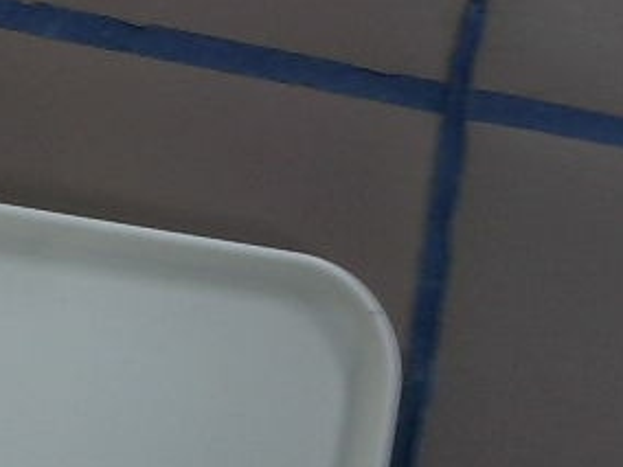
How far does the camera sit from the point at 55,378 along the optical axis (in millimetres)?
279

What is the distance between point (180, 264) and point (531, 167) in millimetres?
115

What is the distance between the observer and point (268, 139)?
0.990ft

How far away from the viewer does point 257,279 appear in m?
0.291

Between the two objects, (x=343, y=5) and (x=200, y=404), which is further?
(x=343, y=5)

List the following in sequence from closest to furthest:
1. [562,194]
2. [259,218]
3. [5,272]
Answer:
[5,272]
[259,218]
[562,194]

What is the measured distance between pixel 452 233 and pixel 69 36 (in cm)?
12.9

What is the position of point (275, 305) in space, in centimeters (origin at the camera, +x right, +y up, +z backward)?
(-1.0, -2.0, -29.3)

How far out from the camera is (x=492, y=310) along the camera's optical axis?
314mm

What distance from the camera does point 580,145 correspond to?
326 millimetres

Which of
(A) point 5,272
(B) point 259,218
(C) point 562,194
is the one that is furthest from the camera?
(C) point 562,194

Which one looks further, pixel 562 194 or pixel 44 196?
pixel 562 194

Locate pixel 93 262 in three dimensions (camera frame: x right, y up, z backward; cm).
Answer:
(-6.1, -0.8, -28.2)

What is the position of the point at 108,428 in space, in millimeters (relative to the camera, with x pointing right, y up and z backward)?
(-55, -53, -281)

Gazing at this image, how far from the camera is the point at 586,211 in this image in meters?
0.324

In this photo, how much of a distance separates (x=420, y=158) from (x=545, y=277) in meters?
0.053

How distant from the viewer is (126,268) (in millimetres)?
284

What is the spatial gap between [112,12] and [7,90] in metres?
0.038

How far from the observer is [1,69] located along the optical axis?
0.284 meters

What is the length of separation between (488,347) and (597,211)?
57 millimetres

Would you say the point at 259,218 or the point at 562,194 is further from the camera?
the point at 562,194

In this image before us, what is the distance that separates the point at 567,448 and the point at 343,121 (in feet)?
0.389

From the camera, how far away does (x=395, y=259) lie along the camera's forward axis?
0.308 m
